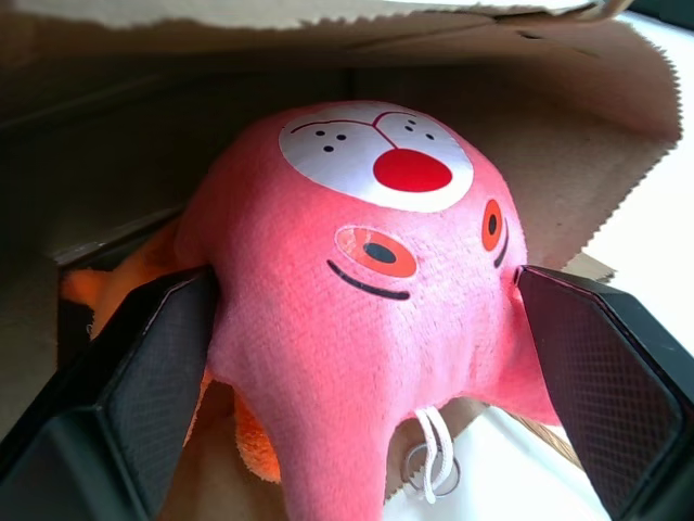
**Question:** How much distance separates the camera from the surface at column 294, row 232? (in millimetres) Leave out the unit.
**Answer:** 84

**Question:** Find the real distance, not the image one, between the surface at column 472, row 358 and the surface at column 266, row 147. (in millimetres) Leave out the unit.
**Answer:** 69

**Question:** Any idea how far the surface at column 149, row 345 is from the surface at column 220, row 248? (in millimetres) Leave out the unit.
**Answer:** 28

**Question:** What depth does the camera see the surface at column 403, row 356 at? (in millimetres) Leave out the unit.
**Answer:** 82

